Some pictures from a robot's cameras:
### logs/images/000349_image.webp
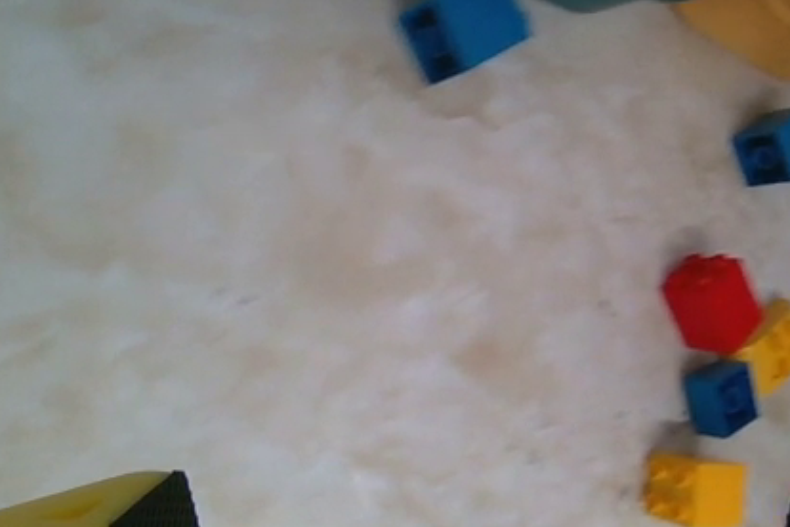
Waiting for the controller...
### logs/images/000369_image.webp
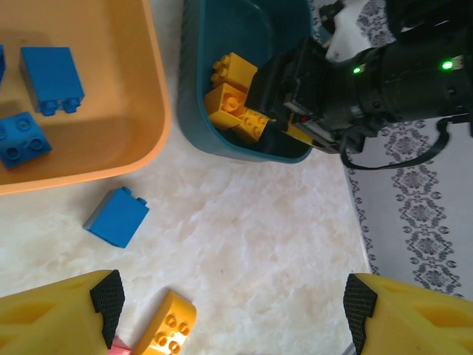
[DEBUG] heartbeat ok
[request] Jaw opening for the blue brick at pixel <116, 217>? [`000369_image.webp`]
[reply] 36 mm
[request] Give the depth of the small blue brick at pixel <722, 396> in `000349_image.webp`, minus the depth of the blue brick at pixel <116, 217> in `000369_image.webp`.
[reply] 156 mm
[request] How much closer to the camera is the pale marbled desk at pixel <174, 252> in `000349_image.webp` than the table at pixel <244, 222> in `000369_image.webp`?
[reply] 90 mm
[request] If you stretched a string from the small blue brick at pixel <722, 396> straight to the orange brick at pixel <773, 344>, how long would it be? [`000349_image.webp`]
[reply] 54 mm
